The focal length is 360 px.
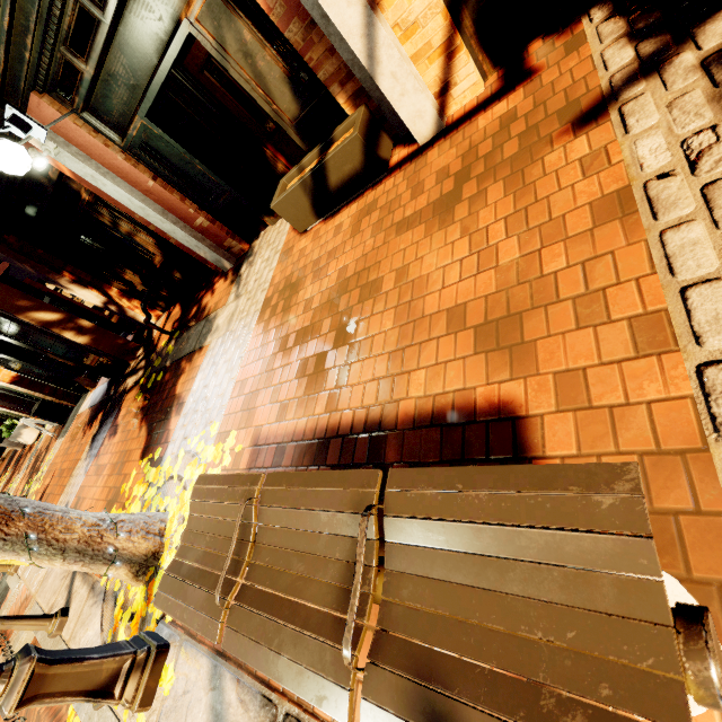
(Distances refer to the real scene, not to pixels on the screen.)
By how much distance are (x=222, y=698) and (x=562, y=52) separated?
4967 millimetres

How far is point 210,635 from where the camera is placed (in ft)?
5.24

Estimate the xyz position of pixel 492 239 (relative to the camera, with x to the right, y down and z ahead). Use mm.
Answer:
(853, -787, 2342)

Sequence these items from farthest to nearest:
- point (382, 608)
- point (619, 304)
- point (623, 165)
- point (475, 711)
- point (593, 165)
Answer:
point (593, 165)
point (623, 165)
point (619, 304)
point (382, 608)
point (475, 711)

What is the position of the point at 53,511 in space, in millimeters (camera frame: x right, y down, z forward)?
(-2608, 1278, 3062)

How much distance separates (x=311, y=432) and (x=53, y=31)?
510 cm

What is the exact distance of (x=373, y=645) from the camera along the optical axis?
109cm

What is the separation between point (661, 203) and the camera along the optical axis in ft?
5.49

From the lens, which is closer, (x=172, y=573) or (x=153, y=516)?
(x=172, y=573)

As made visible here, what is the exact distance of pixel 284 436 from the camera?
9.68 ft

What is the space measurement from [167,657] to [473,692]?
2.83m

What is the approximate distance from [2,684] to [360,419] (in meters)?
2.62

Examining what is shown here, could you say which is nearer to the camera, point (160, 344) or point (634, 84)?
point (634, 84)

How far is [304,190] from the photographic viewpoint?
407 cm

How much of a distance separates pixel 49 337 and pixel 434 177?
934cm

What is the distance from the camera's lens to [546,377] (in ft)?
5.57

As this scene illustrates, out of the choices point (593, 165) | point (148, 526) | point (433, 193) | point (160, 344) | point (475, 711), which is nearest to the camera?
point (475, 711)

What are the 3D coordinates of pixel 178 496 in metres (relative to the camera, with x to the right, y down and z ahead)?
(-1.87, 1.40, 3.71)

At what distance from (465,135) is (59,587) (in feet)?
24.4

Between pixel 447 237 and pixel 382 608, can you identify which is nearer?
pixel 382 608

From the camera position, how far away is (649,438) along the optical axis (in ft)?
4.39

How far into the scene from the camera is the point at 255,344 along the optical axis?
165 inches

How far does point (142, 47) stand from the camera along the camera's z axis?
398cm
